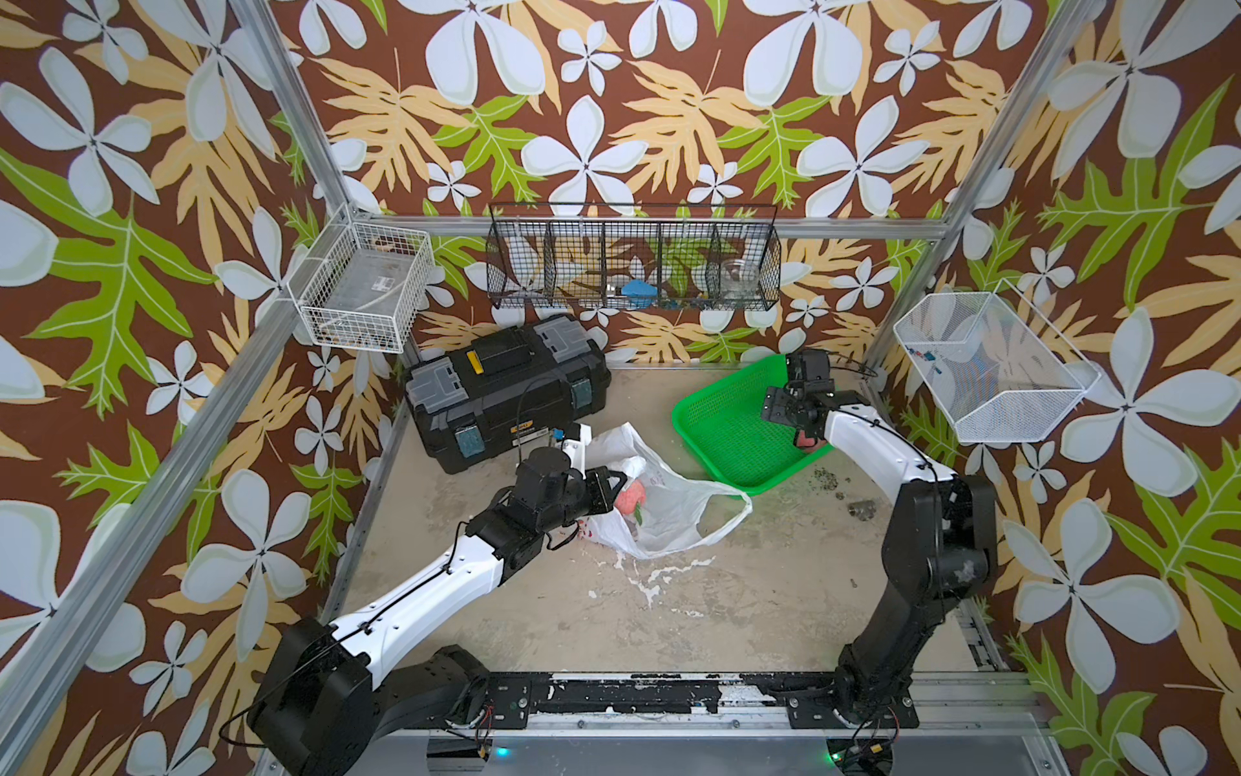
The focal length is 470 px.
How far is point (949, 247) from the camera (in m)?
0.969
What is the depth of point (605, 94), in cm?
78.0
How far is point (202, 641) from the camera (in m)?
0.617
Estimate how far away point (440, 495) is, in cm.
99.8
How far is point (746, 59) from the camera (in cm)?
74.6
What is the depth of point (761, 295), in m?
0.986
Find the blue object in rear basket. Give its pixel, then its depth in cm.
(640, 293), 96.1 cm
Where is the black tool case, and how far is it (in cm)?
(470, 407), 92.0 cm
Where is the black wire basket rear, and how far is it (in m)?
(582, 256), 0.995 m
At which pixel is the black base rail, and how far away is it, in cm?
(804, 701), 75.5 cm
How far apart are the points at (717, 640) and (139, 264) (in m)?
0.953
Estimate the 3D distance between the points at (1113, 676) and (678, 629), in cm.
59.3
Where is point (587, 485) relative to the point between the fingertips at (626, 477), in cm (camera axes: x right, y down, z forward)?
-5.9, 0.0, -8.5
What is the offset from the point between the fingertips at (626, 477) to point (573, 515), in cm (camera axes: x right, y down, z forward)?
-7.8, 3.9, -10.9
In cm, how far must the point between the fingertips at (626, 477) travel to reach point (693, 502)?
17.1
